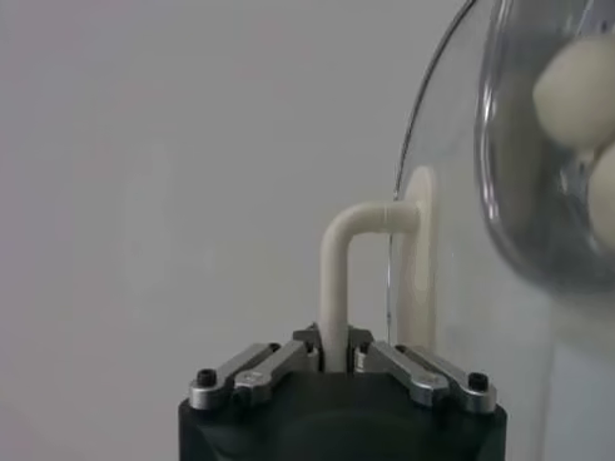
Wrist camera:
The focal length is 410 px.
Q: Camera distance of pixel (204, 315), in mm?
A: 548 millimeters
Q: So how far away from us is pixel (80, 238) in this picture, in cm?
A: 55 centimeters
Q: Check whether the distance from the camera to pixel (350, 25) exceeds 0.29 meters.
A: Yes
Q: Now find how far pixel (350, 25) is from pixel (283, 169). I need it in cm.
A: 21 centimeters
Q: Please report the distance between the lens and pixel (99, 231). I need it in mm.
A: 546 millimeters
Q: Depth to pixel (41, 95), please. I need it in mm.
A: 549 millimeters
